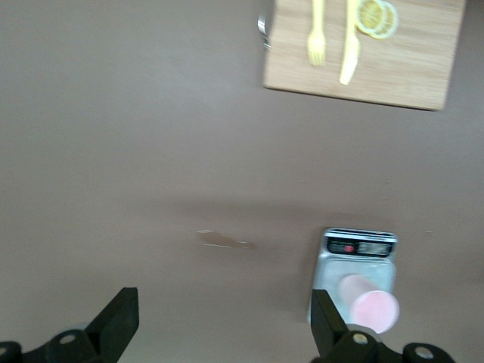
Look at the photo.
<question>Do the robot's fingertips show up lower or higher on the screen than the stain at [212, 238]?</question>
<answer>lower</answer>
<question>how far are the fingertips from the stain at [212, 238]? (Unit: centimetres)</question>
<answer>39.0 centimetres</answer>
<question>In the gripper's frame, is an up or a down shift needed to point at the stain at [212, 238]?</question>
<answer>down</answer>
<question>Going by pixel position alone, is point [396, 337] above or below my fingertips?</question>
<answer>below</answer>
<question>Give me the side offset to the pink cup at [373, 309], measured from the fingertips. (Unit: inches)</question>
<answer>8.6 inches to the right</answer>
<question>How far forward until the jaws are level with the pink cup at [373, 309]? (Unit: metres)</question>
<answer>0.291 metres</answer>
